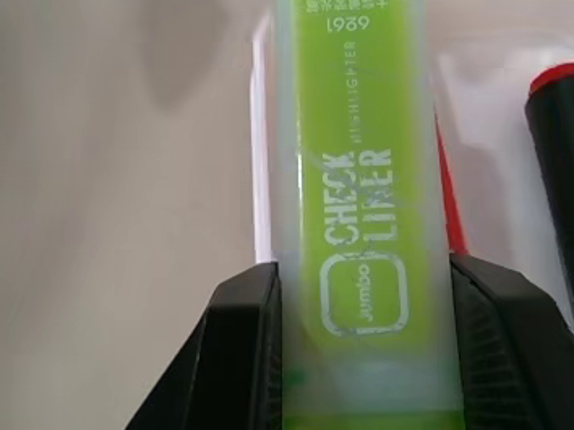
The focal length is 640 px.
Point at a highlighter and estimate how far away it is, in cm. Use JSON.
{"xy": [354, 145], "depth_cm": 9.8}
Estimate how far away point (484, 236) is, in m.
0.14
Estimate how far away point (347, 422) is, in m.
0.09
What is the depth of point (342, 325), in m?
0.09
